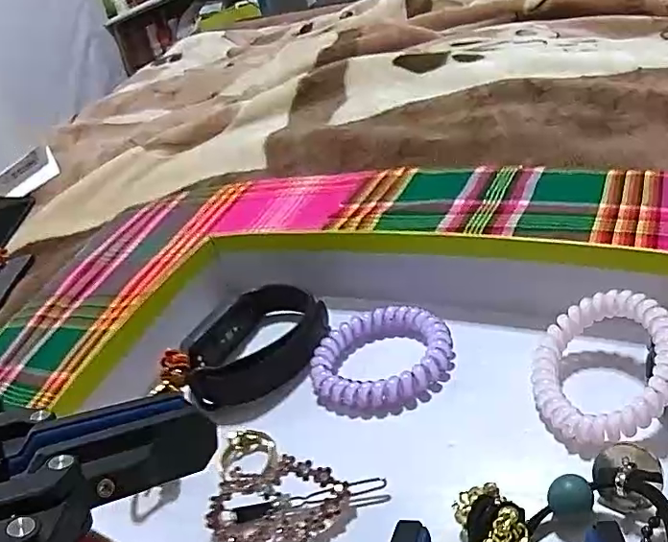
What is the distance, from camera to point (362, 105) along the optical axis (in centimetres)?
70.2

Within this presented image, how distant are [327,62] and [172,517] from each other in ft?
2.62

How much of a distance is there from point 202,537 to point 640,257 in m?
0.18

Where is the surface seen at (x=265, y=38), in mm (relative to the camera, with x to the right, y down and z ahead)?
(-188, -547, 1324)

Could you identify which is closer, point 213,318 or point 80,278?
point 213,318

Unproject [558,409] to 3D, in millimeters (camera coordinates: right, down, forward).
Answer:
(69, 43, 171)

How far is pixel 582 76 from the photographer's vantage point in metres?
0.60

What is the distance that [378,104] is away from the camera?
68.4cm

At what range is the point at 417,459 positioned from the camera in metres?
0.18

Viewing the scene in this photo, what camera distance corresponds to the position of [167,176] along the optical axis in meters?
0.70

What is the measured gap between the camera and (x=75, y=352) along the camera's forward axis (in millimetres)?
326

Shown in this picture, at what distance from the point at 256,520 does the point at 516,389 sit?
9.9cm

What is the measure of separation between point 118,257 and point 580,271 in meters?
0.32

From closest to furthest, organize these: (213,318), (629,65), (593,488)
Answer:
(593,488) → (213,318) → (629,65)

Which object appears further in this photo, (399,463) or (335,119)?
(335,119)

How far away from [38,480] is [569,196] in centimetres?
27.1

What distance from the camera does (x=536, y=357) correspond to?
0.622 ft

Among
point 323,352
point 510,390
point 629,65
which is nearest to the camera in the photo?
point 510,390

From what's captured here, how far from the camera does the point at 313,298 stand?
0.25 meters

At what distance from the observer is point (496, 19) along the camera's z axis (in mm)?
944

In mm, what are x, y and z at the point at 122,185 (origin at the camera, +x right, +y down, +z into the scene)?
(-276, -117, 725)

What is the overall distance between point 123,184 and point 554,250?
25.10 inches

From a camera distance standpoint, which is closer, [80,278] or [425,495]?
[425,495]
